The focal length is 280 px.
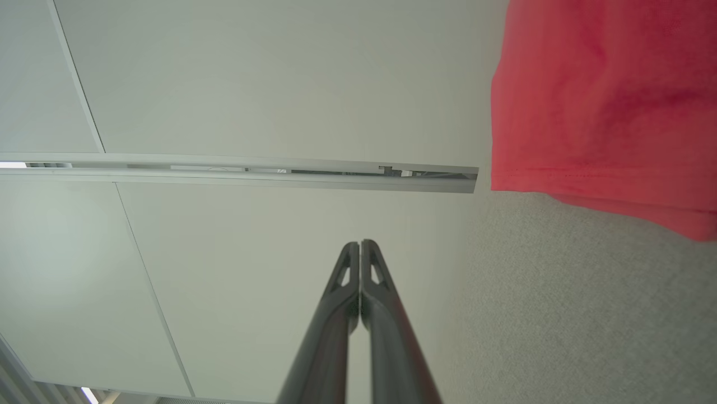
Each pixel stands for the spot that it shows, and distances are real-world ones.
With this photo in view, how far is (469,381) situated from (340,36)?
2.281 ft

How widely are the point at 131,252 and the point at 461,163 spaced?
1070mm

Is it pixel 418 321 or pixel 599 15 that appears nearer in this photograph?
pixel 599 15

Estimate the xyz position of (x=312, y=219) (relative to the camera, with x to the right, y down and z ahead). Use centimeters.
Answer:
(-13.4, -0.8, 80.5)

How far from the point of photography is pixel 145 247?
88.9 cm

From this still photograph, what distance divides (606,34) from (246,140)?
74.6cm

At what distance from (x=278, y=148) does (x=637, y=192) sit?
72.4 centimetres

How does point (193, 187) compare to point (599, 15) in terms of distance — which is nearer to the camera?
point (599, 15)

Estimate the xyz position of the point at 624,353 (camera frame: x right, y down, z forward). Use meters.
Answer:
(0.150, 0.074, 0.149)

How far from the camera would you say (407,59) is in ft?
2.038

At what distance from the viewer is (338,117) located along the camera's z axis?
0.687 metres

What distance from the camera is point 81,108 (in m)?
0.726

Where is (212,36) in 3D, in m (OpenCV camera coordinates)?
(-0.341, -0.431, 0.631)

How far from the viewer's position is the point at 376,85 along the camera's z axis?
0.649 metres

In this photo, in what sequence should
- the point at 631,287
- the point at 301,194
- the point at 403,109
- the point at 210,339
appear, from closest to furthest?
the point at 631,287, the point at 403,109, the point at 301,194, the point at 210,339

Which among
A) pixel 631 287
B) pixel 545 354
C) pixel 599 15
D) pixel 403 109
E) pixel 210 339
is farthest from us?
pixel 210 339

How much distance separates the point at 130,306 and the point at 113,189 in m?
0.463

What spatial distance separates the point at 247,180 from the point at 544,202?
72.9 cm

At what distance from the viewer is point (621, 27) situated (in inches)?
4.11

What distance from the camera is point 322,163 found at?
73.8 cm

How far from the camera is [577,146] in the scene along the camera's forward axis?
0.455 feet

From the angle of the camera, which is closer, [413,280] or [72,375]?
[413,280]

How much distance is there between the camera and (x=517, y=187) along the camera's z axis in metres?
0.195
